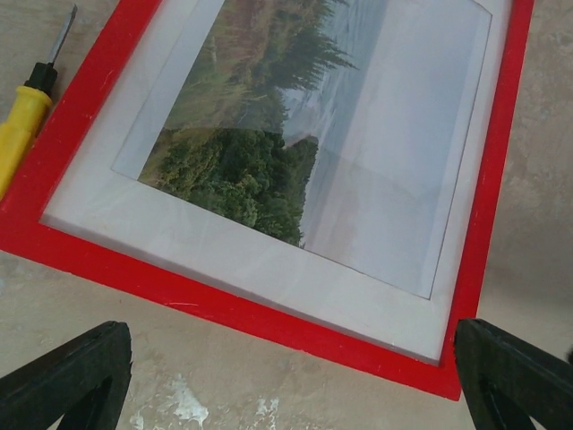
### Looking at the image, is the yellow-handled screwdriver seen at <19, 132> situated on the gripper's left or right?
left

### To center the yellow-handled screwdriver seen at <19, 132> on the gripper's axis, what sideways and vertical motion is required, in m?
left by 0.159; up by 0.029

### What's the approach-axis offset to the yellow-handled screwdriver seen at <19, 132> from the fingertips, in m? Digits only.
0.130

